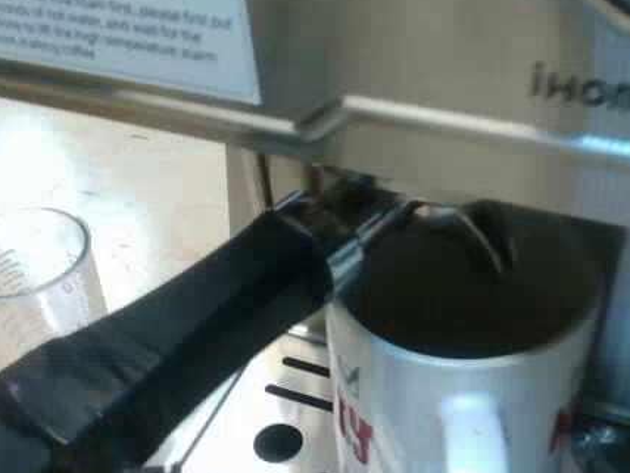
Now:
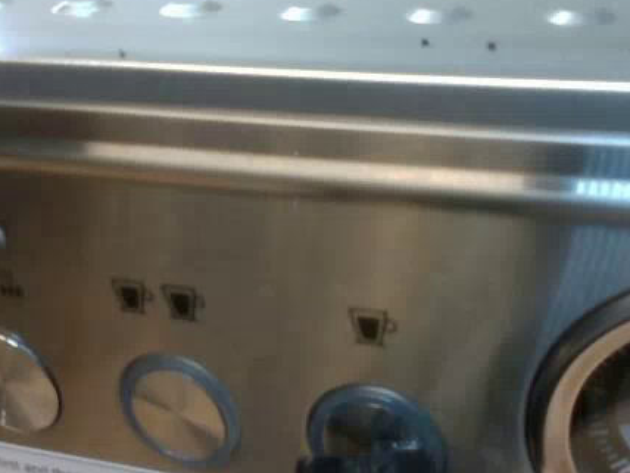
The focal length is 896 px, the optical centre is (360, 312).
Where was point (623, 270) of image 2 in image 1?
out of view
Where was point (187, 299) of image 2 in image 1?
out of view
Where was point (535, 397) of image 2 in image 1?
out of view
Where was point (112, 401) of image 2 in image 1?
out of view
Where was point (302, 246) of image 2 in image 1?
out of view
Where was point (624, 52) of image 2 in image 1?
out of view
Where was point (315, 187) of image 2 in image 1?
out of view
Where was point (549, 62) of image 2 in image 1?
out of view
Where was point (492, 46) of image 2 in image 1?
out of view
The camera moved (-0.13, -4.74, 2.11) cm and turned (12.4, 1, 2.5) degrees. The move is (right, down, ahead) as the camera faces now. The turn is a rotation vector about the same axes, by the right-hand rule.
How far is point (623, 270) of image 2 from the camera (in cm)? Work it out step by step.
Same point in image 1: out of view, so can't triangulate
Estimated depth: about 9.8 cm
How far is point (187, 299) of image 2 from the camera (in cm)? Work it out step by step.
Same point in image 1: out of view, so can't triangulate
Estimated depth: about 12.0 cm
